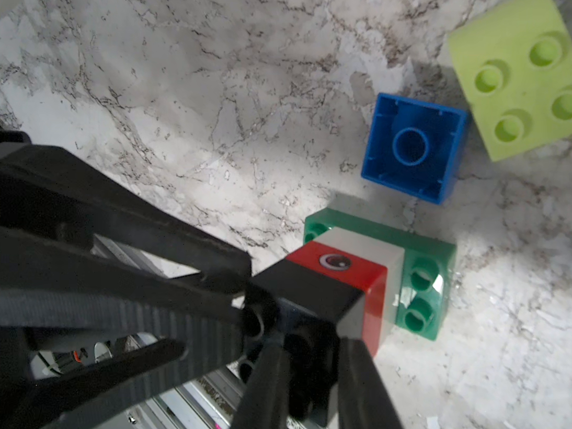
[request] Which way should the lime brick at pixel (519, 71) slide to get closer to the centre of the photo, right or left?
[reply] left
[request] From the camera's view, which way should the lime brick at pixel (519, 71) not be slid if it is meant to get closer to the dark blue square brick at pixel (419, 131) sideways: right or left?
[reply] right
